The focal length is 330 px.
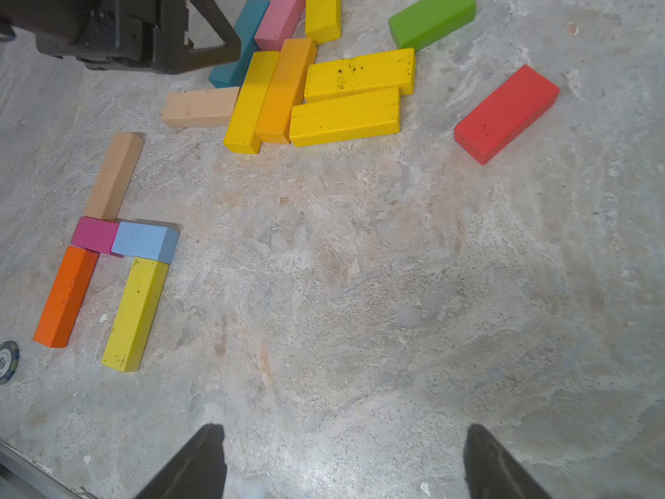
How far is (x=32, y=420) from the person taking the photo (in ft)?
1.030

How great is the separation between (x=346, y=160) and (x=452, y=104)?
0.090 meters

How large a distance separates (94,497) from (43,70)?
527 mm

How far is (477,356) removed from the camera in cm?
20.0

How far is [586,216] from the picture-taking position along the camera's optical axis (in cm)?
19.8

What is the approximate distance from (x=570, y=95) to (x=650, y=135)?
2.03 inches

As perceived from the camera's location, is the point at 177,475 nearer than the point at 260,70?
Yes

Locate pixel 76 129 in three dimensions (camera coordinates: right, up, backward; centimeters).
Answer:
(-31.4, 13.8, -41.3)

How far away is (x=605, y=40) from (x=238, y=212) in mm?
296

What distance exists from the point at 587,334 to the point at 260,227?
236 millimetres

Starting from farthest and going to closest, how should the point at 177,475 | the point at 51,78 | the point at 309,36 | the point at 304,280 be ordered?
the point at 51,78
the point at 309,36
the point at 304,280
the point at 177,475

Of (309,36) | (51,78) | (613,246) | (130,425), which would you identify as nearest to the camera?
(613,246)

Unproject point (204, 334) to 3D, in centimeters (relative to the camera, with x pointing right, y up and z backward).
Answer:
(-10.4, -6.5, -27.2)

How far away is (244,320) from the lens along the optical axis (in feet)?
0.860

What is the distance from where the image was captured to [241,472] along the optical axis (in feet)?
0.761

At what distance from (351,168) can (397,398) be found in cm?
16.1

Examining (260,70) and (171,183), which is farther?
(171,183)

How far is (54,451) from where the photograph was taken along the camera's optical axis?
0.295 meters

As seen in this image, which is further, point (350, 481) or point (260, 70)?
point (260, 70)

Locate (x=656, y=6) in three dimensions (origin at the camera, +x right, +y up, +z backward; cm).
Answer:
(21.6, 15.1, -21.4)

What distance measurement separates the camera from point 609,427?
170 millimetres

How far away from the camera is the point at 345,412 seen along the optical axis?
0.218m

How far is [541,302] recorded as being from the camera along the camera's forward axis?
0.639ft
